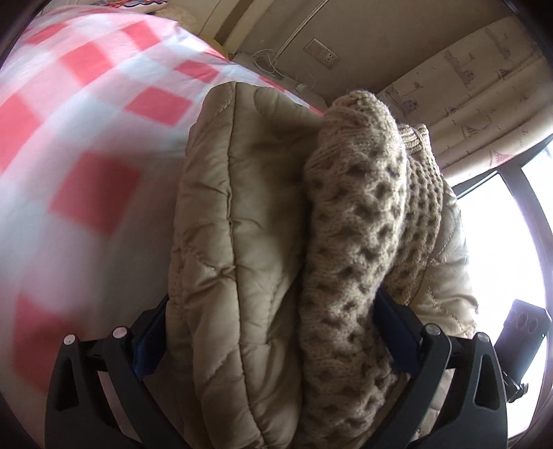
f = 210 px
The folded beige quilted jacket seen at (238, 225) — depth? Around 2.8 inches.
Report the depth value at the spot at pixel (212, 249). Around 2.6 inches.
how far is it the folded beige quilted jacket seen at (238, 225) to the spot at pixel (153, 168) Around 4.3 inches.
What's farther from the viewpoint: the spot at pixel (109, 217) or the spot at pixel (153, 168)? The spot at pixel (153, 168).
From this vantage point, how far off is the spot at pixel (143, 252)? Around 4.3 inches.
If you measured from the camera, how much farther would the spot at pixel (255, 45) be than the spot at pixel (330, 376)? Around 25.1 inches.
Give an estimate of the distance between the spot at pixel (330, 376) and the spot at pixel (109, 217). Around 5.7 inches.
